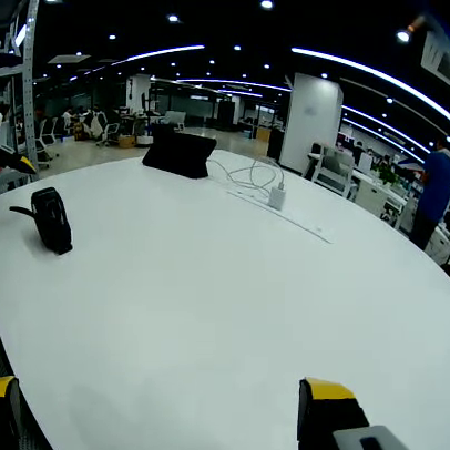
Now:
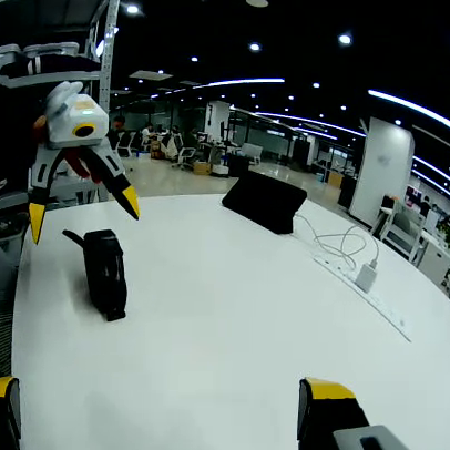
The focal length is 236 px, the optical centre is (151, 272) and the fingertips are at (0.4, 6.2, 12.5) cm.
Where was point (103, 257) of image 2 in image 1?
[49, 205]
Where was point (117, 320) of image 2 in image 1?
[64, 254]
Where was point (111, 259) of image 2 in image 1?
[55, 205]
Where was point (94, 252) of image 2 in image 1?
[41, 205]
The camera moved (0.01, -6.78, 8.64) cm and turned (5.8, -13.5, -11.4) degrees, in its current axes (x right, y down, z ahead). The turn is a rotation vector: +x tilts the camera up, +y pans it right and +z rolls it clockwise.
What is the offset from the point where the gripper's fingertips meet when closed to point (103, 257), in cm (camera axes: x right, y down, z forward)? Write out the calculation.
Match in image 1: (49, 205)
Lens distortion: too large to triangulate
Depth ≈ 26.6 cm
Right of the camera = (x - centre x) × depth / focal length = (103 - 151) × 26.6 / 236 = -5.4 cm
Down from the camera = (y - centre y) × depth / focal length = (257 - 272) × 26.6 / 236 = -1.7 cm
From the fingertips = (right, down, depth) - fingertips = (-5.4, -1.7, 26.6) - (0.4, 6.2, 12.5) = (-5.8, -7.9, 14.1) cm
Is that point where the fingertips would close? no
